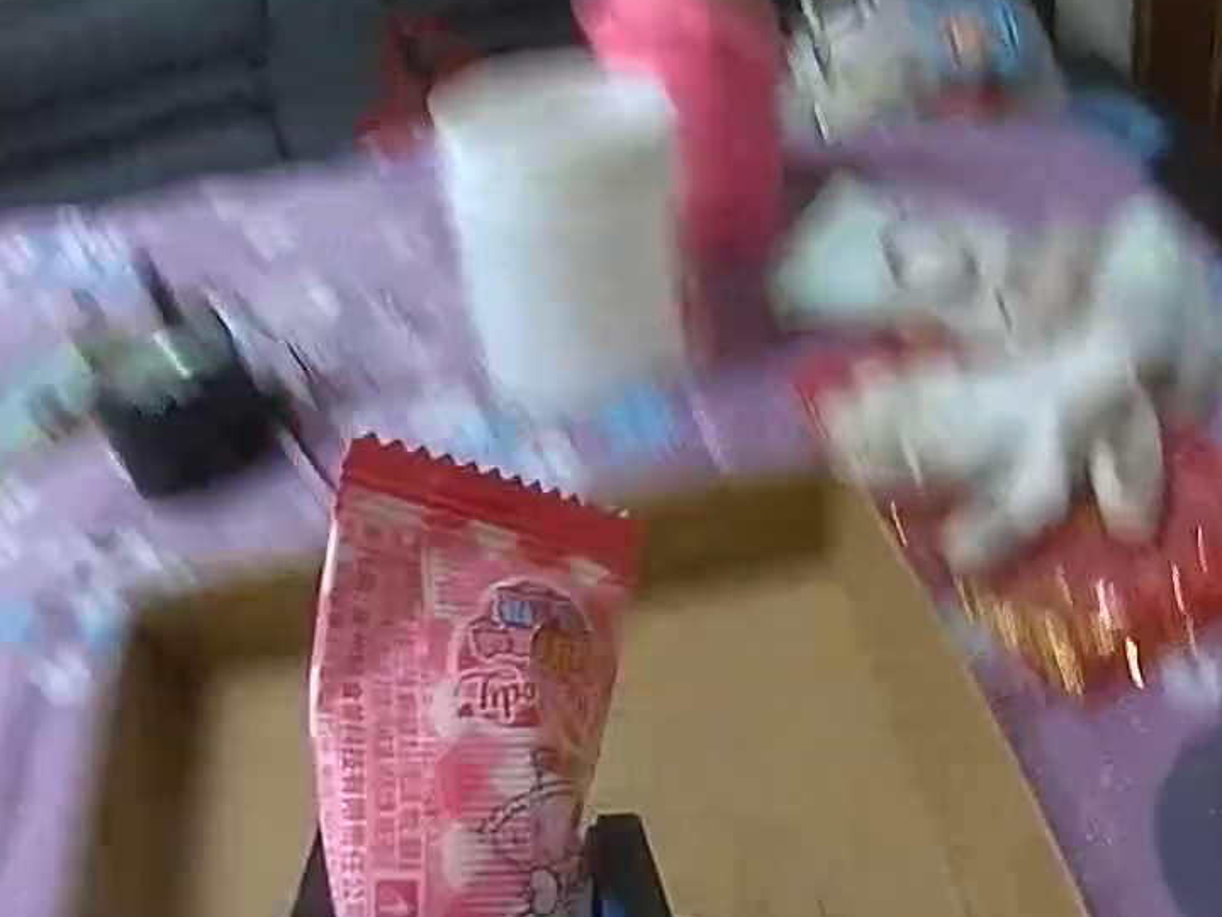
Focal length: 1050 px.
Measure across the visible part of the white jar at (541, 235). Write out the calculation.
Real span: about 7.6 cm
Edge pixels: (456, 247), (676, 217)
Apparent span = sqrt((676 - 456)^2 + (247 - 217)^2) = 222 px
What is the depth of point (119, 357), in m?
0.37
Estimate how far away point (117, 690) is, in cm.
26.3
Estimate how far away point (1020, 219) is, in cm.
41.8
